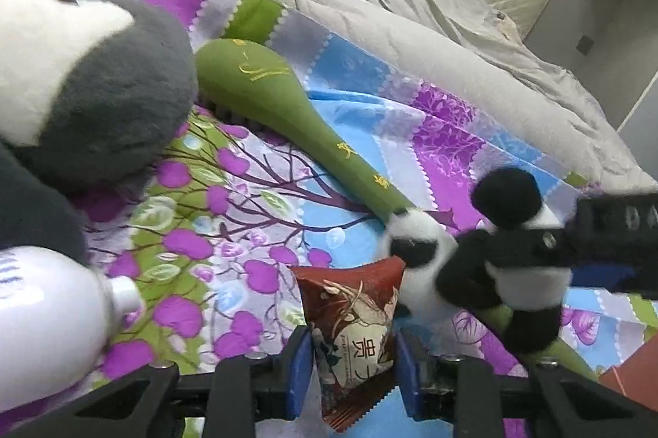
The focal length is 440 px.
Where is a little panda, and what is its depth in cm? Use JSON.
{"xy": [447, 274], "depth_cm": 19.4}
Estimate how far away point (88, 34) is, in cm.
15.7
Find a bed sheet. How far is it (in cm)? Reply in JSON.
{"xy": [206, 232], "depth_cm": 23.7}
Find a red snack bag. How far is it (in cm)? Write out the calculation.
Position in the image: (348, 305)
Edges: (348, 269), (363, 414)
Size in pixels = √((363 − 348)² + (414 − 269)²) = 146 px
True size ≈ 5.2 cm
Distance from the camera = focal length × true size / size in pixels = 440 × 5.2 / 146 = 15.7 cm
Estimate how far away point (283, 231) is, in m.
0.272
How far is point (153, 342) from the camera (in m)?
0.177
